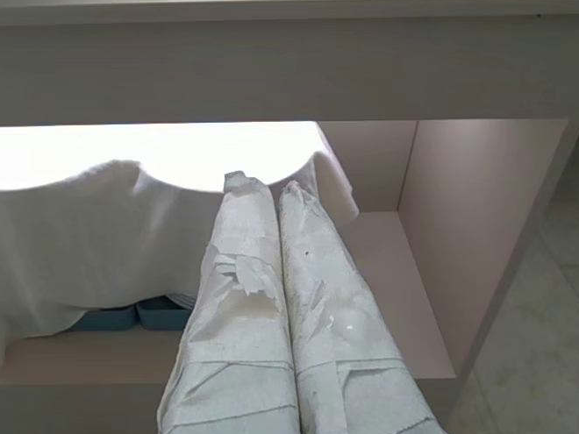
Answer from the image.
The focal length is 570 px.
Query: Is the spot at pixel column 435, row 153 nearer to the camera than the spot at pixel column 158, row 202, or the other way round?
Result: the spot at pixel column 158, row 202
Query: Estimate the true distance between the spot at pixel column 101, row 21 and the spot at pixel column 158, row 202.
Result: 27.6 cm
Query: Depth order question: does the spot at pixel column 516, row 256 come after the spot at pixel column 101, row 21 going away from the camera?
Result: yes
Query: How far are the spot at pixel column 435, row 153 and the spot at pixel column 516, row 256 from each other?
Result: 25.1 cm
Query: Is the spot at pixel column 139, row 353 more distant from the camera than 47 cm?
Result: yes
